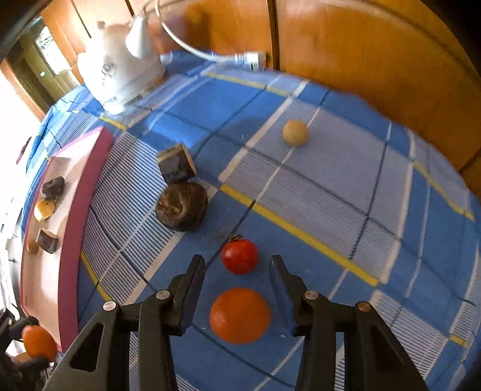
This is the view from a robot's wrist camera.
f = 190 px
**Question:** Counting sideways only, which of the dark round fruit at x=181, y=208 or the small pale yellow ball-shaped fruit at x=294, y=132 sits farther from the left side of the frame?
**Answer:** The small pale yellow ball-shaped fruit.

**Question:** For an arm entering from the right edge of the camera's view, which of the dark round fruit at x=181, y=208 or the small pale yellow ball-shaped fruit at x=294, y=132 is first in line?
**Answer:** The small pale yellow ball-shaped fruit.

